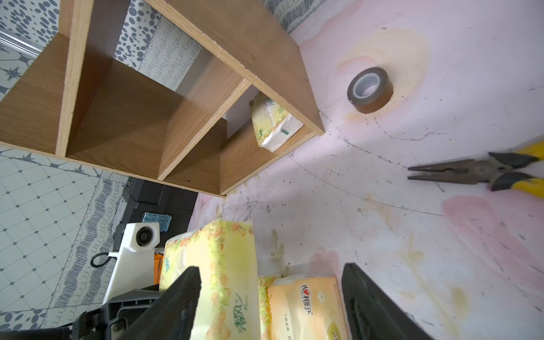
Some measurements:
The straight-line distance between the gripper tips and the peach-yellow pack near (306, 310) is 17.4 cm.
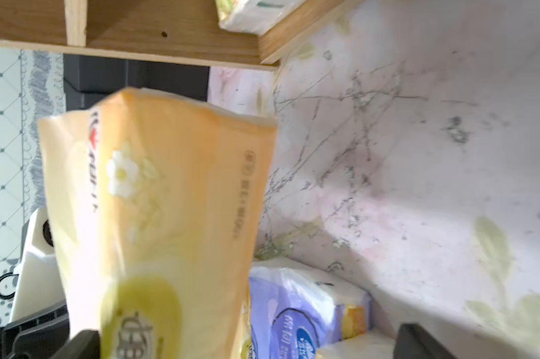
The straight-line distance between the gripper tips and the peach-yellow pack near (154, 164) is 5.4 cm.
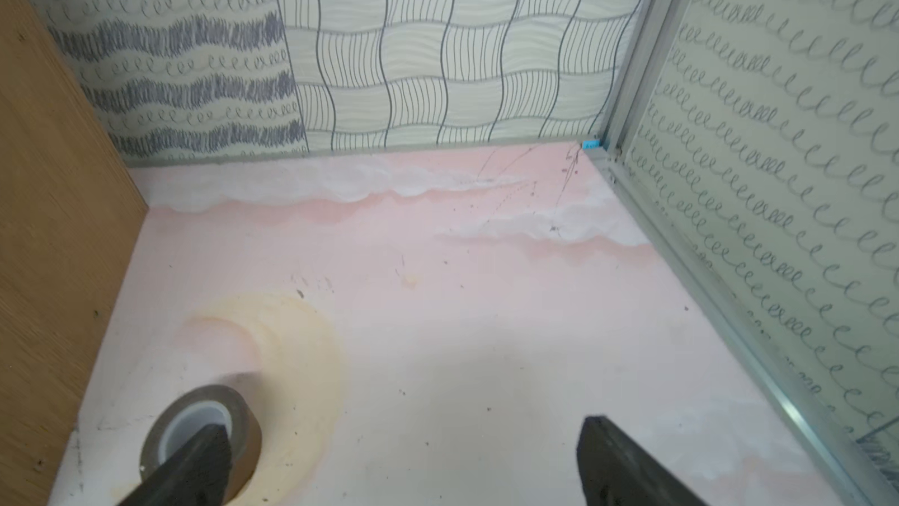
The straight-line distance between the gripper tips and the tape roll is 17.1 cm.
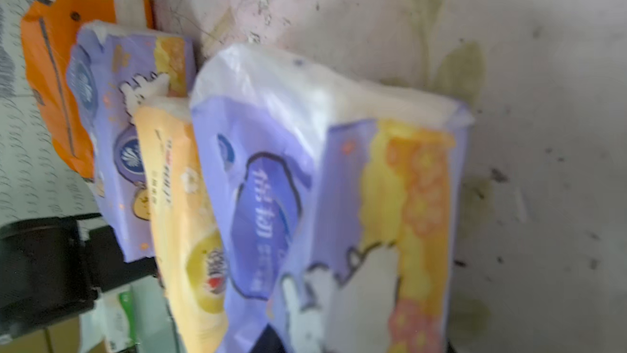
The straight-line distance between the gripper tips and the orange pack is 28.7 cm.
